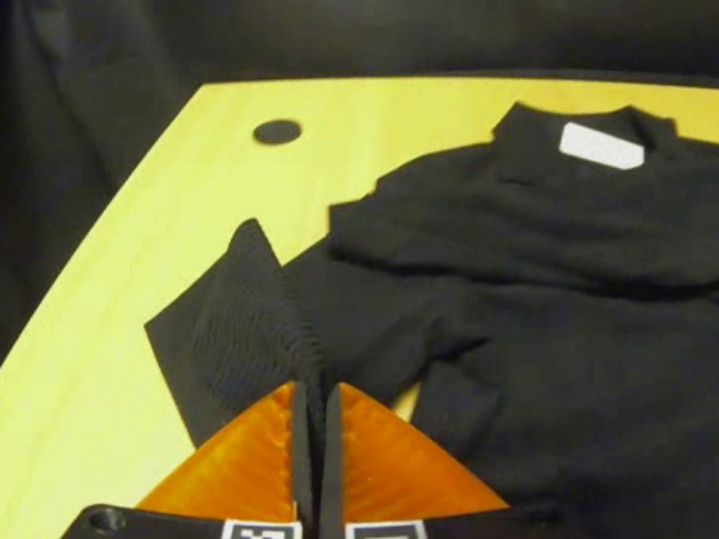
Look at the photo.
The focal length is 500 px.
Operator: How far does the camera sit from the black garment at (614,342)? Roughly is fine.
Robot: ~26 centimetres
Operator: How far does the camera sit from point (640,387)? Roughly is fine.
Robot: ~24 centimetres
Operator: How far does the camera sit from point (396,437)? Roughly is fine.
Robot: ~12 centimetres
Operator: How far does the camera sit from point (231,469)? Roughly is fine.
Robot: ~10 centimetres
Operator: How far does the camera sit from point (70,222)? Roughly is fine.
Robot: ~74 centimetres
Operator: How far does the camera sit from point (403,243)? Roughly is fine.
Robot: ~31 centimetres
